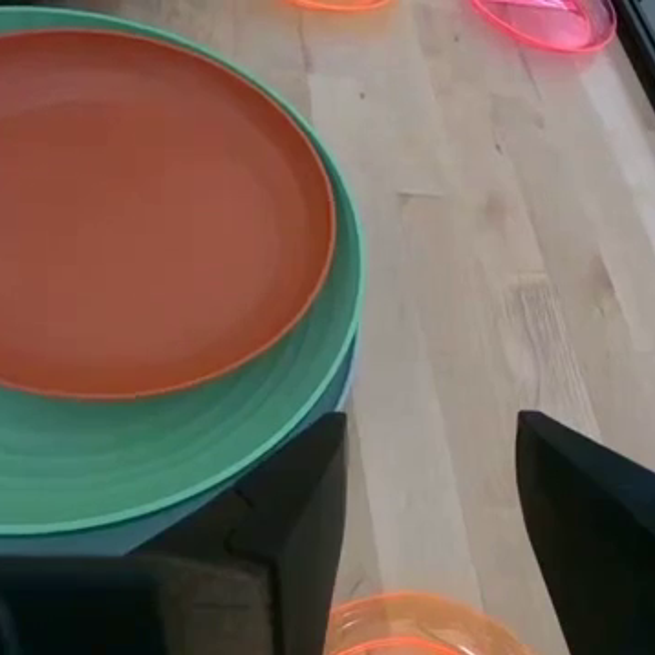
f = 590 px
Measured from the fingertips, the small orange plate at x=397, y=630 is 17.6 cm away.
